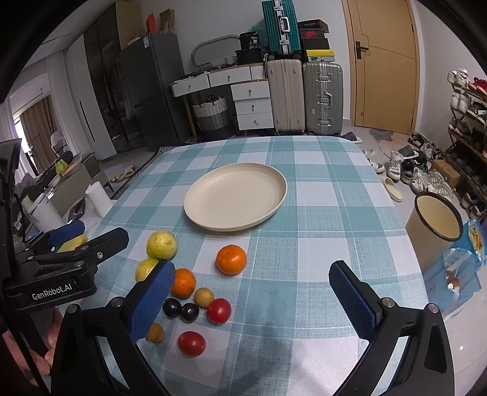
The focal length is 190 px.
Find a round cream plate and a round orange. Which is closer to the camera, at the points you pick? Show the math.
Round cream plate: pixel (234, 197), depth ~ 35.9 cm
Round orange: pixel (230, 261), depth ~ 22.9 cm
Comparison: 22.9 < 35.9
Answer: round orange
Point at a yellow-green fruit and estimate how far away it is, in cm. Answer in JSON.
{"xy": [161, 244], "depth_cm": 25.0}
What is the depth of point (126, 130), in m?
1.937
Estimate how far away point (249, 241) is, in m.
0.281
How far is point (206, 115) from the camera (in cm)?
159.4
